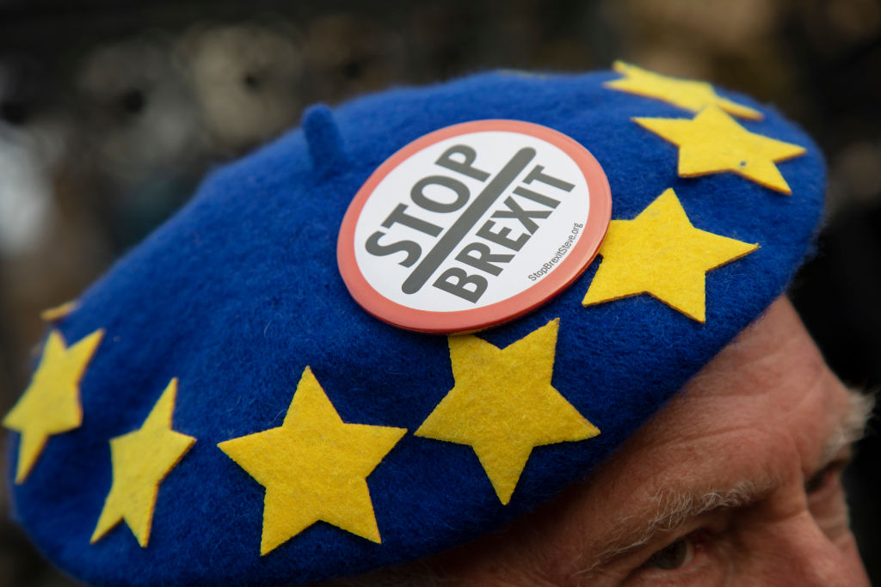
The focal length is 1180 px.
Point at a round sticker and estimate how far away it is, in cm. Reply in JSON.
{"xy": [474, 225], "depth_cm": 37.6}
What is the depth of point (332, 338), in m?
0.369
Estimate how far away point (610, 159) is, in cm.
38.9
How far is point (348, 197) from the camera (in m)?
0.401
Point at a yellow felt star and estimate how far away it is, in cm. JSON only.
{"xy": [313, 467], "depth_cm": 36.4}
